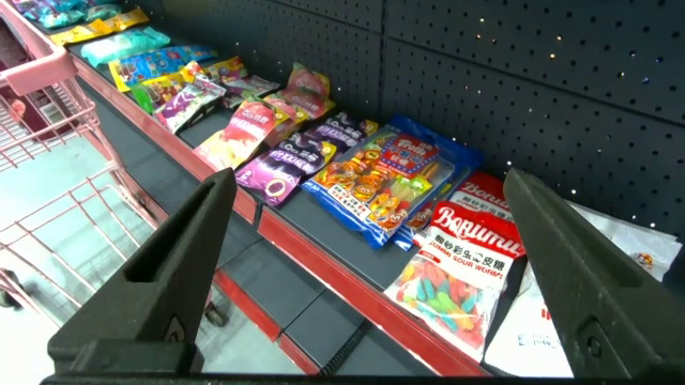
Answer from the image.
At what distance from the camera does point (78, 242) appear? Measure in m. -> Around 1.140 meters.
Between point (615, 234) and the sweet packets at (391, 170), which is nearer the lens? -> Point (615, 234) is in front.
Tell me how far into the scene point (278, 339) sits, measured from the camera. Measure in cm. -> Roughly 83.1 centimeters from the viewpoint.
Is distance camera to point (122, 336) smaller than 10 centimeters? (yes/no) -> yes
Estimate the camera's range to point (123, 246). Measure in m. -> It's about 1.137 meters away.
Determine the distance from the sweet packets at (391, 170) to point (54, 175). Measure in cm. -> About 143.1 centimeters apart.
